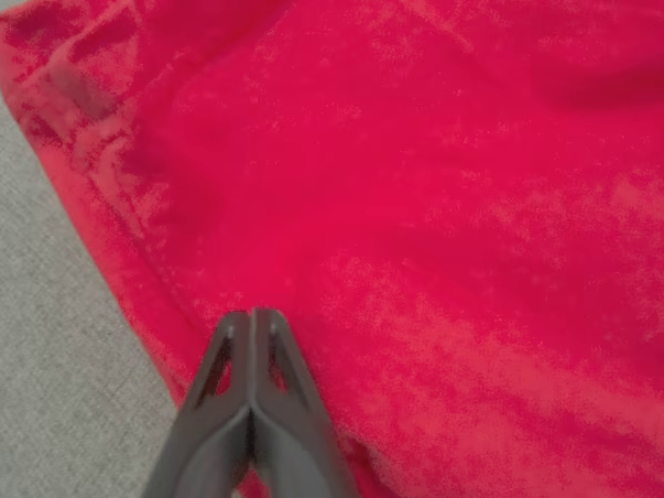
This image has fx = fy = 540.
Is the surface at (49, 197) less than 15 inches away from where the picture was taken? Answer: yes
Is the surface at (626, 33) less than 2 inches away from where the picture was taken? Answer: no
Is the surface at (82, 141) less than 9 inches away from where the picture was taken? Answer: yes
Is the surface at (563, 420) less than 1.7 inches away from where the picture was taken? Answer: no
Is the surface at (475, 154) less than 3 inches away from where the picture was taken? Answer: no
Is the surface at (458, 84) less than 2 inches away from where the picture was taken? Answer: no
